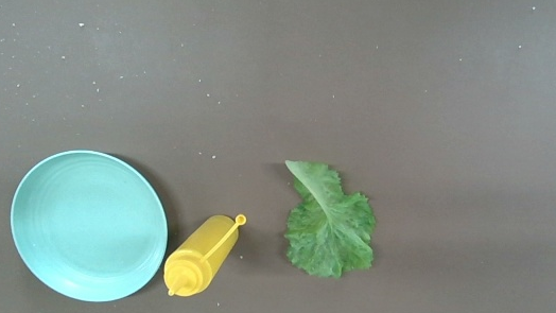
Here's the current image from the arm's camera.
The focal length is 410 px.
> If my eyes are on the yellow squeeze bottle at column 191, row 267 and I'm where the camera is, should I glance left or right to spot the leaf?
right
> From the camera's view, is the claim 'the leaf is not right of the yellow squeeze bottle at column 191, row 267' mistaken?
yes
